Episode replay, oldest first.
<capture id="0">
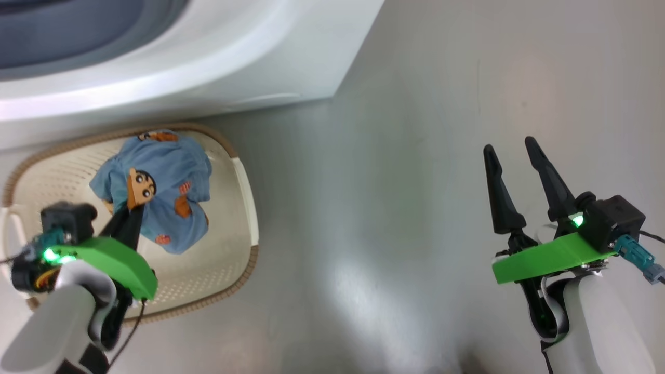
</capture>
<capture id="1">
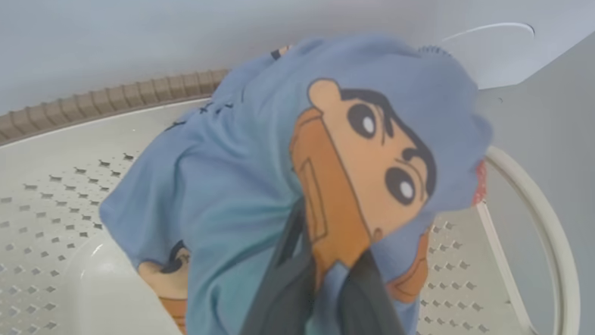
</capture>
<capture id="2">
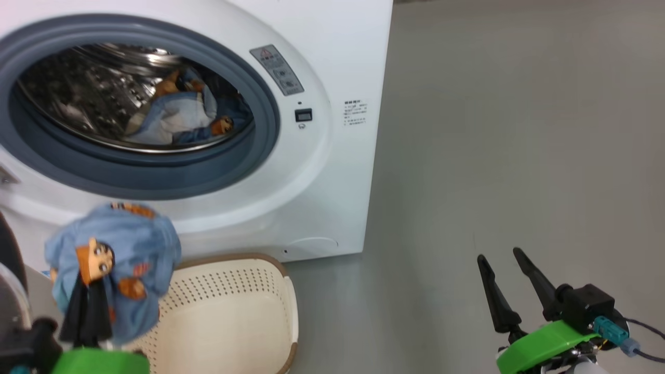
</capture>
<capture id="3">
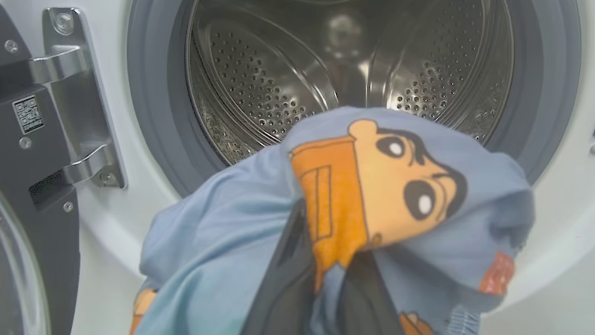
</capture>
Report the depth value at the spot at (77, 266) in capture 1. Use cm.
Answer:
28.1cm
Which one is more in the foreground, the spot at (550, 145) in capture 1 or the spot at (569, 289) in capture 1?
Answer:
The spot at (569, 289) in capture 1
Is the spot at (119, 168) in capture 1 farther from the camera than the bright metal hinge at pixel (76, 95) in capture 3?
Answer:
No
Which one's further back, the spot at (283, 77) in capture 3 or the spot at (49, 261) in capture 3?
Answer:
The spot at (283, 77) in capture 3
